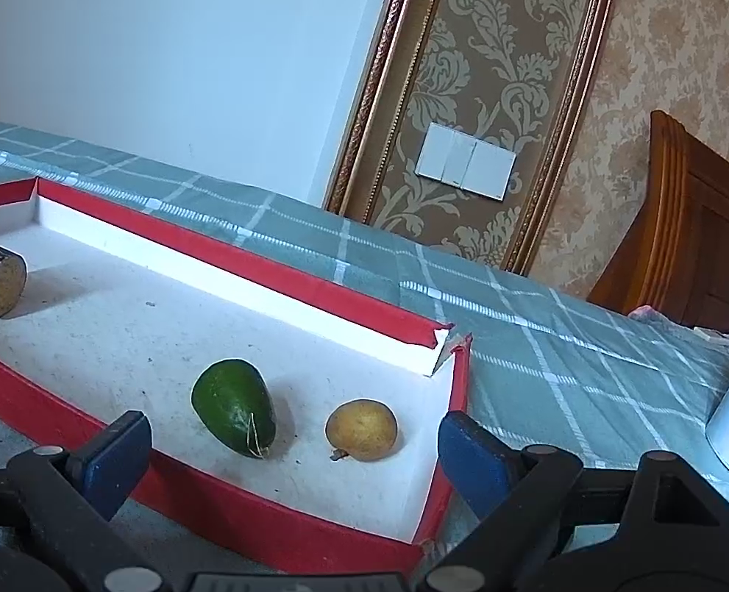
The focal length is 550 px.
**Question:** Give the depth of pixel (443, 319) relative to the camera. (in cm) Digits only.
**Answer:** 44.2

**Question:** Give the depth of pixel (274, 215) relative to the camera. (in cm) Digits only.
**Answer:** 55.2

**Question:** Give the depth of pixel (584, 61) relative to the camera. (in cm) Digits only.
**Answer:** 86.6

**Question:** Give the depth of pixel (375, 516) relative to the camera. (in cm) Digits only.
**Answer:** 20.8

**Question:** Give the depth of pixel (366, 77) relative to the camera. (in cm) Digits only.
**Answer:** 77.4

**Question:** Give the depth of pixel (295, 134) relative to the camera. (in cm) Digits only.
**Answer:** 87.2

